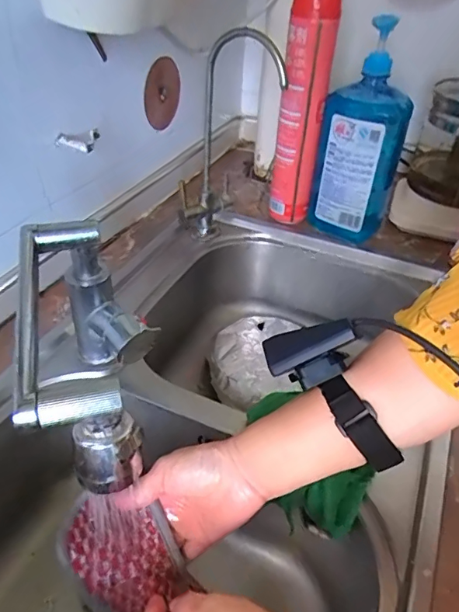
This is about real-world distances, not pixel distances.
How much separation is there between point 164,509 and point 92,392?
137mm

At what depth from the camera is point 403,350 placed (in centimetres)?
33.3

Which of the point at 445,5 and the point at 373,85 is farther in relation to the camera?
the point at 445,5

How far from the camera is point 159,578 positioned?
15.28 inches

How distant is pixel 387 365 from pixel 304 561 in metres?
0.29

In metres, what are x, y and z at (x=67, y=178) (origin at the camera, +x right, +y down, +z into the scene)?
(-0.213, -0.168, 0.626)

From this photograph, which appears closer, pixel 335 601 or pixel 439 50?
pixel 335 601

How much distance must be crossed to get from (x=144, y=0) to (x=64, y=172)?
0.24 m

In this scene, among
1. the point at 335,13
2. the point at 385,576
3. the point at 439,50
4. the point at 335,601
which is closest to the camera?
the point at 385,576

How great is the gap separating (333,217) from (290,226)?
0.08 meters

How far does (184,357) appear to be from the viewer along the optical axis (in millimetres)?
722

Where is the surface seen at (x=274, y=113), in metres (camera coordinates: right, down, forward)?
(0.081, -0.349, 0.867)

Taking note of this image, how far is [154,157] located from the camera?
0.78 meters

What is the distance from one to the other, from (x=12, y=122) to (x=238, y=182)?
1.397 ft

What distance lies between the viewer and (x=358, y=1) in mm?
875

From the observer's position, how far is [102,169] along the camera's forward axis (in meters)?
0.67

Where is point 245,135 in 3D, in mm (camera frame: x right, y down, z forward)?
(36, -377, 1060)

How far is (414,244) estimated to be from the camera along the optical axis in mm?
745

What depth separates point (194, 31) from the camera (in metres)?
0.72

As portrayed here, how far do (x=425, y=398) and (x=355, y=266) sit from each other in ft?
1.42

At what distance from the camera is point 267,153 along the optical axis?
880 mm

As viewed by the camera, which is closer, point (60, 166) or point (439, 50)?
point (60, 166)

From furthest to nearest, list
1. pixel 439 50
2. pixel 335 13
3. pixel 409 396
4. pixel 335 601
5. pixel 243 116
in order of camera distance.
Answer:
pixel 243 116
pixel 439 50
pixel 335 13
pixel 335 601
pixel 409 396
